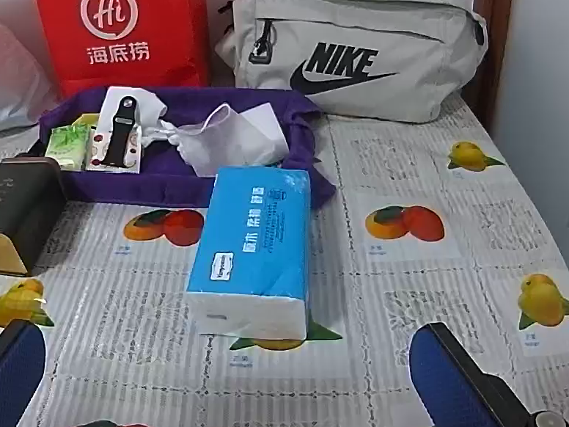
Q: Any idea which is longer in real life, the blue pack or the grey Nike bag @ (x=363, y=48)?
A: The grey Nike bag.
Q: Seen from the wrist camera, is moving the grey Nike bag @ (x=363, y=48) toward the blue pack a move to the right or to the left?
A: Left.
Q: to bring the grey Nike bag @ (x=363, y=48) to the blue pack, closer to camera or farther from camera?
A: Closer.
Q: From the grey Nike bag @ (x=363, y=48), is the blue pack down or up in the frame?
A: Down.
